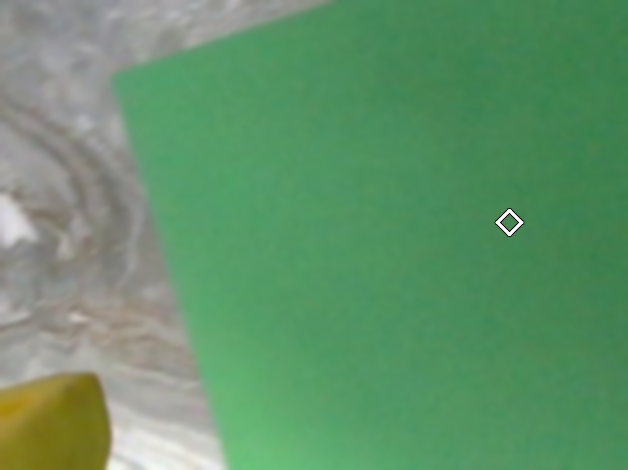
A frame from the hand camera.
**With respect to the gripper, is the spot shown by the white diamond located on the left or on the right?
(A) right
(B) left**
(A) right

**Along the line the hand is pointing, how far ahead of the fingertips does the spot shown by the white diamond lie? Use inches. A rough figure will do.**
1in

